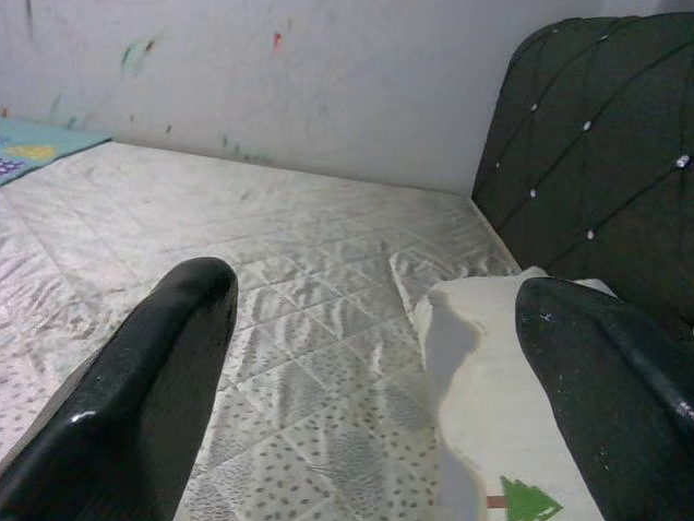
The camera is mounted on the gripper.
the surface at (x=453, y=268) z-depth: 1.009 metres
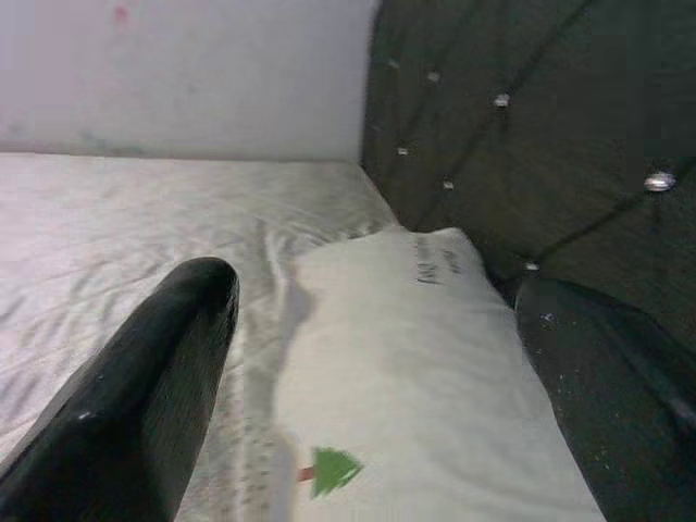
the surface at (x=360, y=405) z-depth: 0.377 metres
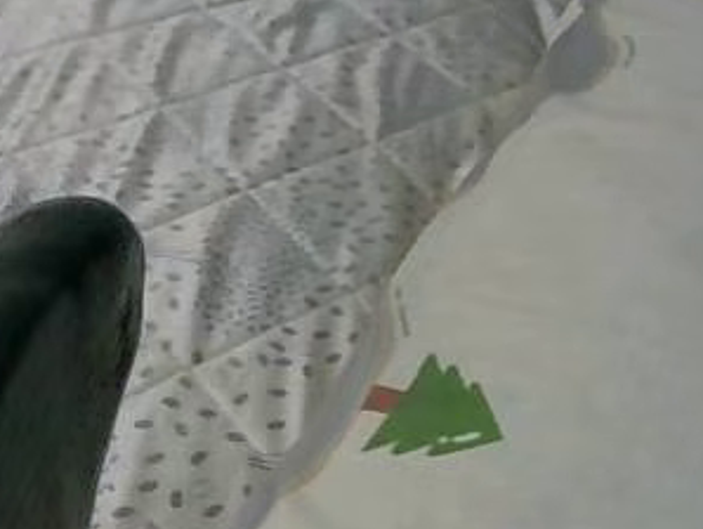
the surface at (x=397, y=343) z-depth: 0.358 metres
